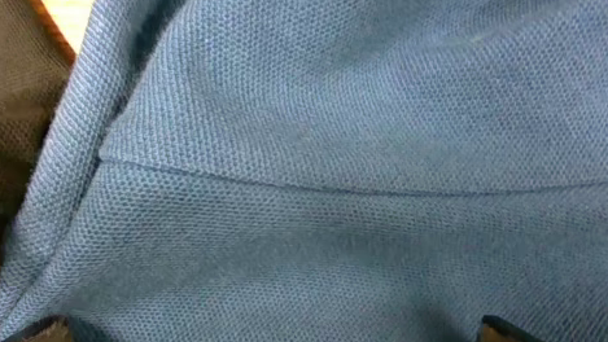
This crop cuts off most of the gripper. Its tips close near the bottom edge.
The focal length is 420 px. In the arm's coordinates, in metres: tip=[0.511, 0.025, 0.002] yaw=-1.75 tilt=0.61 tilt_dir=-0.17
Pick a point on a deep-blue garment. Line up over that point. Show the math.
Deep-blue garment: pixel (367, 157)
Where the gripper would land: (273, 331)
Offset right in the picture ≈ 0.023 m
Offset up in the picture ≈ 0.043 m
Picture right, in the arm's axes = (cos(yaw), sin(yaw)) = (cos(-1.75), sin(-1.75)) = (-0.178, -0.984)
Picture up, in the arm's axes = (-sin(yaw), cos(yaw)) = (0.984, -0.178)
Move = offset right · picture right + offset up · picture up = 0.023 · (-0.178, -0.984) + 0.043 · (0.984, -0.178) = (0.038, -0.030) m
New position = tip + move = (0.511, 0.025) + (0.038, -0.030) = (0.549, -0.005) m
Distance to move = √(0.038² + (-0.030)²) = 0.048 m
Lined up to begin with (within 0.02 m)? 0.048 ≥ 0.02, so no
